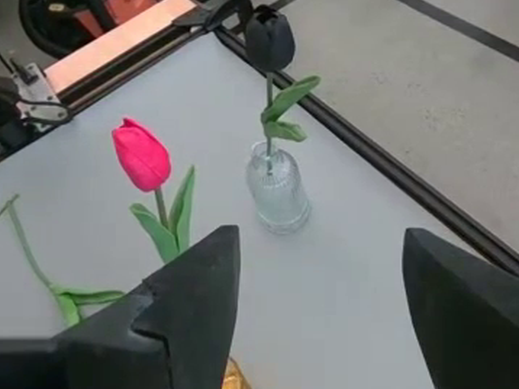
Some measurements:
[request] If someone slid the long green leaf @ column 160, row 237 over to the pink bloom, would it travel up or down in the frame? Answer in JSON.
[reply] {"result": "up"}
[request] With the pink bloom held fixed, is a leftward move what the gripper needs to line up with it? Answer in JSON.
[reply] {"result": true}
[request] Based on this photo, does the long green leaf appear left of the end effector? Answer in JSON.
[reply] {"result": true}
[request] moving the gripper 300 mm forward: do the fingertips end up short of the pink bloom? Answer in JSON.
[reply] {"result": false}
